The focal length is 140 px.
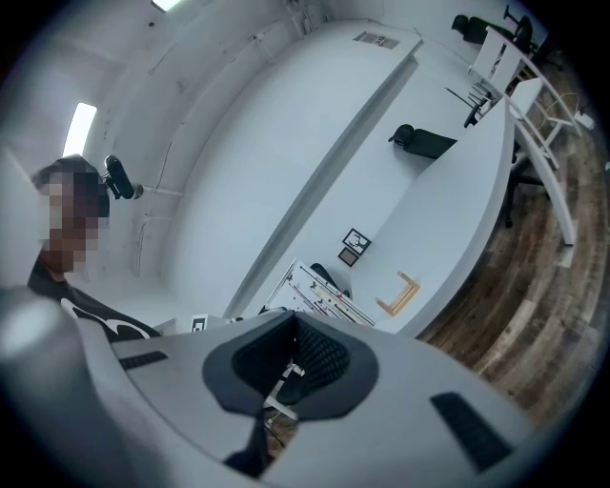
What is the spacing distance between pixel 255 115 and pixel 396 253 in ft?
5.725

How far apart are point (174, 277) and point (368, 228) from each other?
2.791 m

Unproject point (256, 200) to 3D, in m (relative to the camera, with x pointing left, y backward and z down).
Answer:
(0.413, -1.254, -0.389)

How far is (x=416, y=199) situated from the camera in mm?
695

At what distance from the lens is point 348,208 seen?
114.7 cm

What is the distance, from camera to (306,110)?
1.024 meters

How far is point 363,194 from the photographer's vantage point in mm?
1099

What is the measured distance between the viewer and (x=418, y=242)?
434 mm

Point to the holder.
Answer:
(401, 294)

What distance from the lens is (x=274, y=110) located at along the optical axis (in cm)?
110.8

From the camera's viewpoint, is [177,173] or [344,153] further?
[177,173]

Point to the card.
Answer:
[319,292]

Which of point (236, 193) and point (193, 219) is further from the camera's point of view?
point (193, 219)

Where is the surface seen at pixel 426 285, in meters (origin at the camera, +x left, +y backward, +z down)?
(-0.289, -0.268, 0.098)

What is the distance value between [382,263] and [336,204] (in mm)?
708

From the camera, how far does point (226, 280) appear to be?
57.44 inches

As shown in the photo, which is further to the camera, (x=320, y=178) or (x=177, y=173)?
(x=177, y=173)

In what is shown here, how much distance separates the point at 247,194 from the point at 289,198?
17.20 inches

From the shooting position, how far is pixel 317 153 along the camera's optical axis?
1048 millimetres
